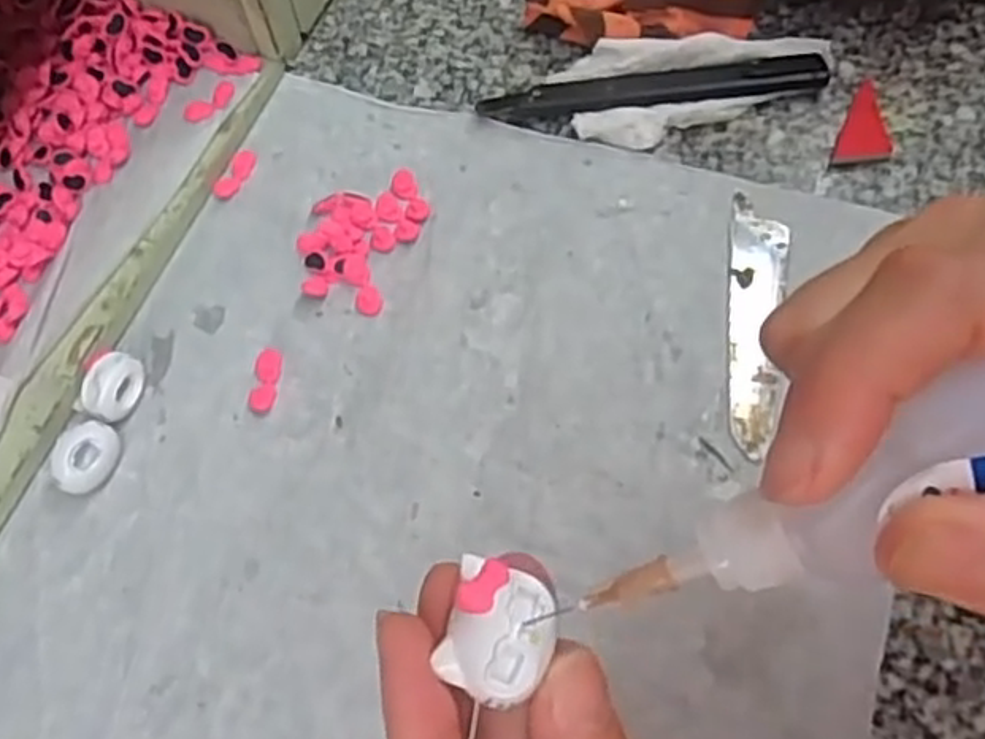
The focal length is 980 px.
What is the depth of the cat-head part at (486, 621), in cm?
19.4
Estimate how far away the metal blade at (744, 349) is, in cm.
35.8
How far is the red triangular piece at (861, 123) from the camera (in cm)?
39.3
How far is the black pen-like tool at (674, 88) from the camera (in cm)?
40.4
